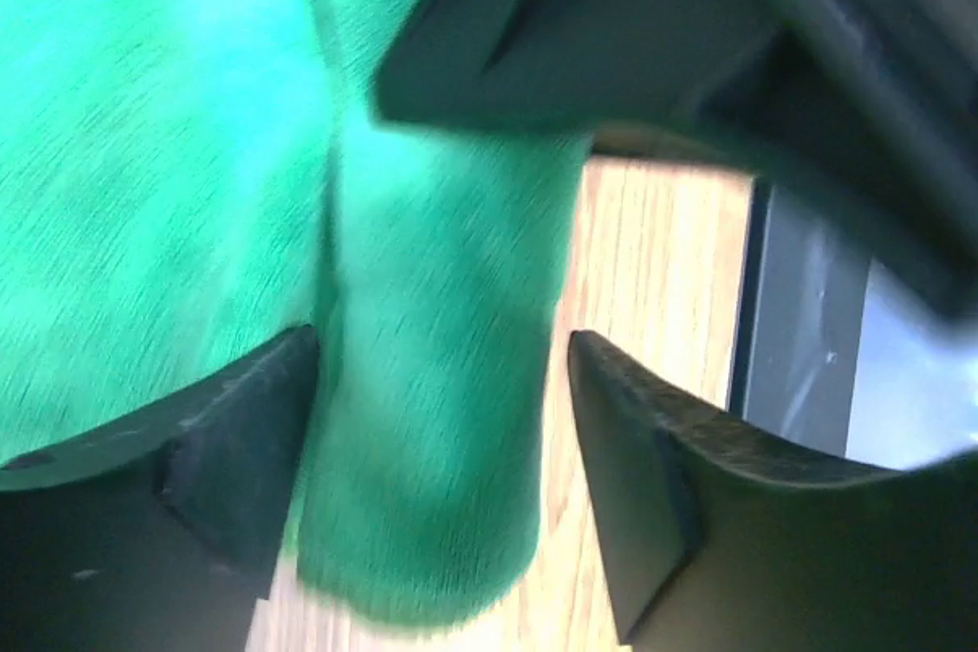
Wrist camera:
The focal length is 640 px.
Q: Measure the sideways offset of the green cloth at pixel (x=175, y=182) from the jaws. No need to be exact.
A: Roughly 5 cm to the left for the green cloth at pixel (x=175, y=182).
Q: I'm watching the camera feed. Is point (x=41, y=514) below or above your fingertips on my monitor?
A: In the picture, point (x=41, y=514) is below the fingertips.
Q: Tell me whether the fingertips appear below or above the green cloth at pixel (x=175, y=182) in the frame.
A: The fingertips appear below the green cloth at pixel (x=175, y=182) in the frame.
